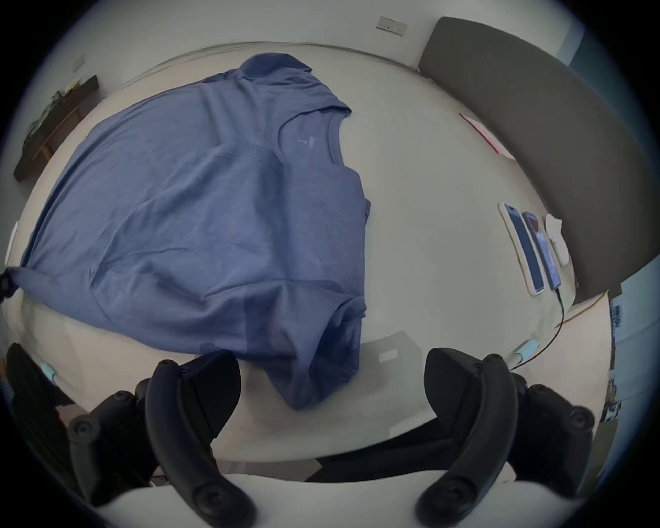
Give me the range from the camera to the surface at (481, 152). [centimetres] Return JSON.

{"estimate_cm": 31.2}

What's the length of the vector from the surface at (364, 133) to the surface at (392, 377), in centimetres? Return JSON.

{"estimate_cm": 26.8}

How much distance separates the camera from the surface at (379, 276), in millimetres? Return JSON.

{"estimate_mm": 144}

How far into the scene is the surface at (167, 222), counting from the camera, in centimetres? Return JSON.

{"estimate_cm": 12.0}

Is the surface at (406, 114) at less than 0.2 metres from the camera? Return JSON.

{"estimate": false}

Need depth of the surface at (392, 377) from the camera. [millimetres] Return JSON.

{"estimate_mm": 116}

